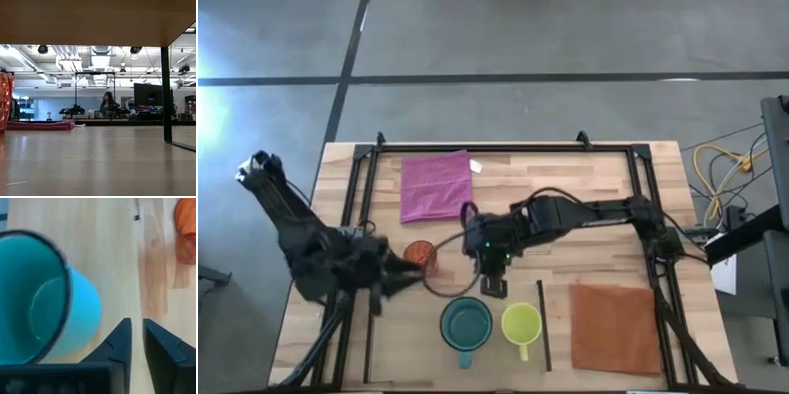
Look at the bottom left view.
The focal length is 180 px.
Q: Give the lateral move that would center the gripper on the teal mug at pixel [6, 301].
A: The left/right gap between the gripper fingers and the teal mug at pixel [6, 301] measures 13.2 cm to the left.
Q: Give me the range from the camera to the teal mug at pixel [6, 301].
A: From where the picture was taken, the teal mug at pixel [6, 301] is about 18.0 cm away.
